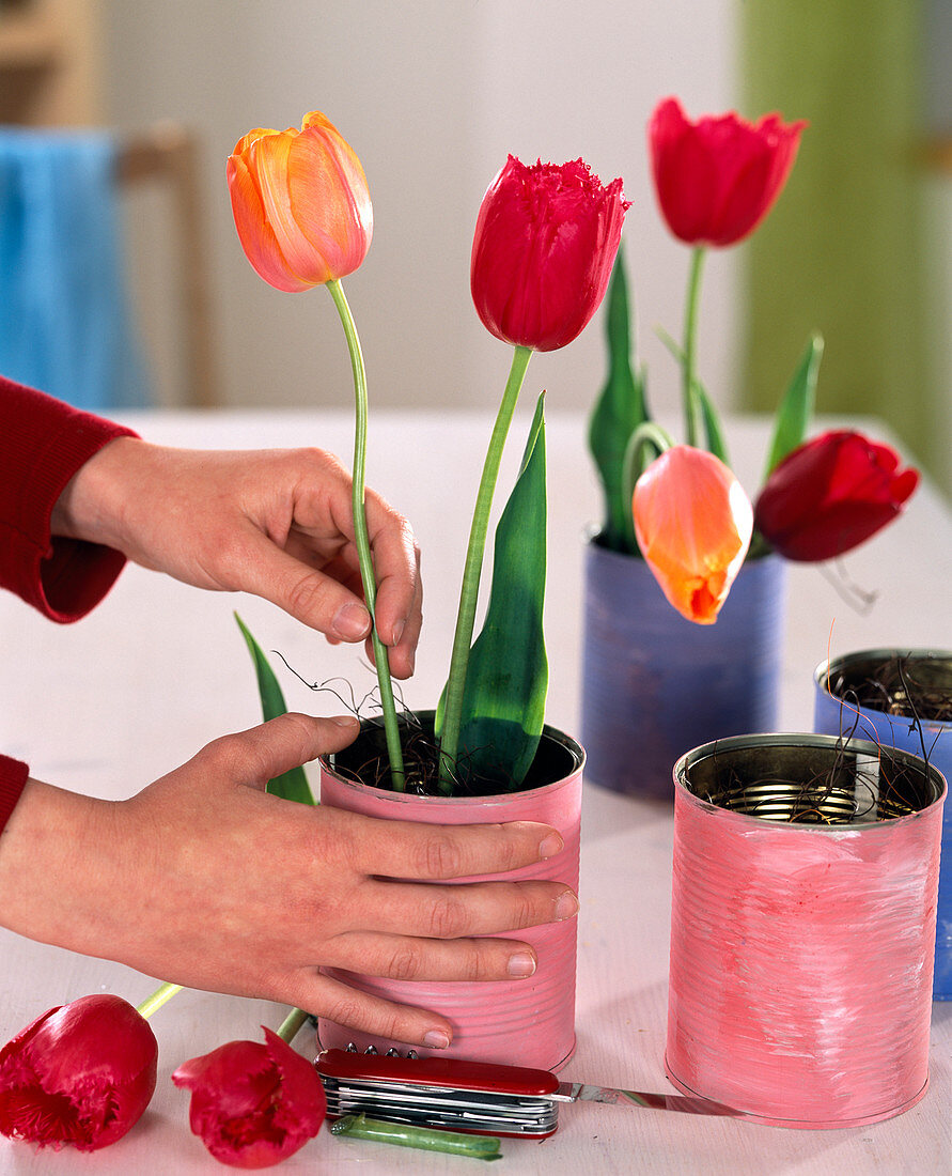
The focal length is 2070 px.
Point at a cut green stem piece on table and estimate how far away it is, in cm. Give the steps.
Pixel: (418, 1138)
Edges: (330, 1125), (501, 1150)
Size in the image = √((501 - 330)² + (1150 - 1125)²) = 173 px
Physical size ≈ 6.2 cm
Distance = focal length · physical size / size in the image = 2070 · 6.2 / 173 = 74.2 cm
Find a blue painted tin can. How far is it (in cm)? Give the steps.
Pixel: (673, 670)
Edges: (587, 776), (775, 555)
Size in the image = √((775 - 587)² + (776 - 555)²) = 290 px
Physical size ≈ 14.4 cm
Distance = focal length · physical size / size in the image = 2070 · 14.4 / 290 = 102.8 cm
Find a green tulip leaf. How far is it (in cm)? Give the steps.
Pixel: (512, 633)
Edges: (494, 780), (543, 392)
Size in the image = √((543 - 494)² + (780 - 392)²) = 391 px
Physical size ≈ 15.1 cm
Distance = focal length · physical size / size in the image = 2070 · 15.1 / 391 = 79.9 cm
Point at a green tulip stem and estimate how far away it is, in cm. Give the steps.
Pixel: (362, 531)
Edges: (333, 278), (394, 789)
Size in the image = √((394 - 333)² + (789 - 278)²) = 515 px
Physical size ≈ 19.5 cm
Distance = focal length · physical size / size in the image = 2070 · 19.5 / 515 = 78.4 cm
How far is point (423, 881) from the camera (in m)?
0.754
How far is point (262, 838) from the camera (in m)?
0.748
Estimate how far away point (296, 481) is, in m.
0.925
